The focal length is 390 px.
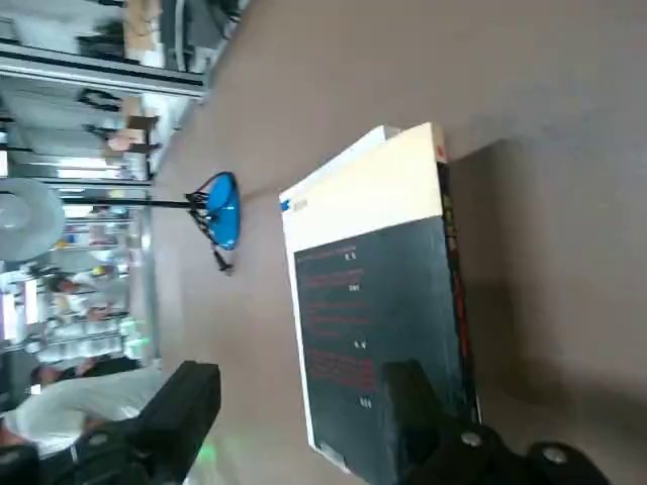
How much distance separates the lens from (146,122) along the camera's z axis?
5.629 ft

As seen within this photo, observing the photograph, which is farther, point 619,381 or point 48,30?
point 48,30

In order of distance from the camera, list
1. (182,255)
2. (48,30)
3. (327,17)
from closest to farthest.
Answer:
(327,17) < (182,255) < (48,30)

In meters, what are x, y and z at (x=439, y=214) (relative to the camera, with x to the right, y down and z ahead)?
(0.057, -0.016, 0.198)

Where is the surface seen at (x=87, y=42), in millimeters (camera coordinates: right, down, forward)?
(-2165, -1847, 3507)

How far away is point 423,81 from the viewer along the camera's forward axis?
0.902 feet

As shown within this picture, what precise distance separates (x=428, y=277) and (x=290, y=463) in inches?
16.65

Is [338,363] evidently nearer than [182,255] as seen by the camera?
Yes

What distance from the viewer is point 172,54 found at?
0.913 metres

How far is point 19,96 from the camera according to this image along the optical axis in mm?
4523

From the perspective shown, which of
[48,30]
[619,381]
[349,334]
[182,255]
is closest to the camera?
[619,381]

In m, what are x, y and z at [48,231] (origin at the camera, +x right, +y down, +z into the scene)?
(-0.389, -0.021, 0.540)

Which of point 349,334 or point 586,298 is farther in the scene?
point 349,334

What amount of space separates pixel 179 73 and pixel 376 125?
0.636 m

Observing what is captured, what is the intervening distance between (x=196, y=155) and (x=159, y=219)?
0.749 meters

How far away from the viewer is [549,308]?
20.4cm

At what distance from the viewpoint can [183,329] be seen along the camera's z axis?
3.943 feet

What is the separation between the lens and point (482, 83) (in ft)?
0.763

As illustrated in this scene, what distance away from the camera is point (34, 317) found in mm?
2856

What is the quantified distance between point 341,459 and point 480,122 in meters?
0.247

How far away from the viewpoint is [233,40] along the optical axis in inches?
25.55

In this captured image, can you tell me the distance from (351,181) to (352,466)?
0.196 m

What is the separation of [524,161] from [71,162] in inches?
253.38
